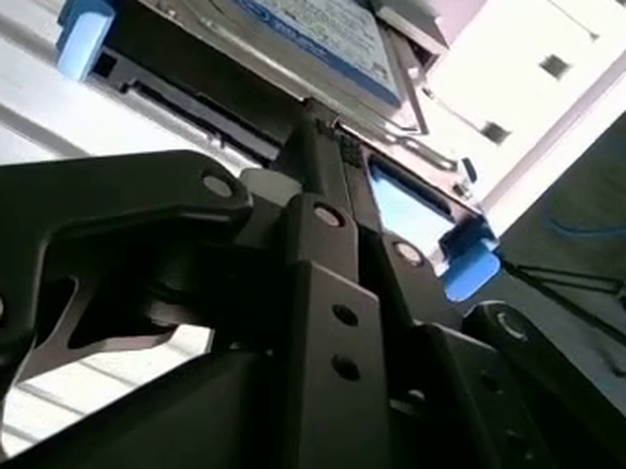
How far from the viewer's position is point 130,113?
1.090ft

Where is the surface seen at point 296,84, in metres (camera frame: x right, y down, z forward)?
(-0.004, -0.035, 0.168)

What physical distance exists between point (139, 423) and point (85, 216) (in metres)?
0.031

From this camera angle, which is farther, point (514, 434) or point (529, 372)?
point (529, 372)

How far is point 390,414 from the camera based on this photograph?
0.273 feet

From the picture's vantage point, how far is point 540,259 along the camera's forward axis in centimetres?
141.7

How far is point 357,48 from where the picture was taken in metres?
0.218

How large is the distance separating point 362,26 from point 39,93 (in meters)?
0.163

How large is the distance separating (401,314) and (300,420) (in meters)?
0.040

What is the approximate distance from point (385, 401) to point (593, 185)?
4.389ft

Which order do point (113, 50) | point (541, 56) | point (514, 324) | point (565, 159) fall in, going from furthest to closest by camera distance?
point (565, 159) → point (541, 56) → point (113, 50) → point (514, 324)

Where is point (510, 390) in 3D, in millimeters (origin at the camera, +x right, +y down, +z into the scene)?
(25, 20, 96)

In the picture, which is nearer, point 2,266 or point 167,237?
point 2,266

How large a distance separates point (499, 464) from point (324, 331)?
0.96 inches

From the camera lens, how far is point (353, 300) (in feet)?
0.325

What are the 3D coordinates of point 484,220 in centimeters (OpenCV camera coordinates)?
(4.4, -0.4, 19.0)

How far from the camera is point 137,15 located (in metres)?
0.153

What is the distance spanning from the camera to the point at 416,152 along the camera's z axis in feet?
0.611

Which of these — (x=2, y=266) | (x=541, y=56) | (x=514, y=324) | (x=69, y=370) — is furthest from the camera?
(x=69, y=370)

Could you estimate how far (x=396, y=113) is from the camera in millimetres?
195

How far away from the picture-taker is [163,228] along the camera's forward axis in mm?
103

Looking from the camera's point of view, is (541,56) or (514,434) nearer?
(514,434)

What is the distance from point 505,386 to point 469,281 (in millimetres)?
88
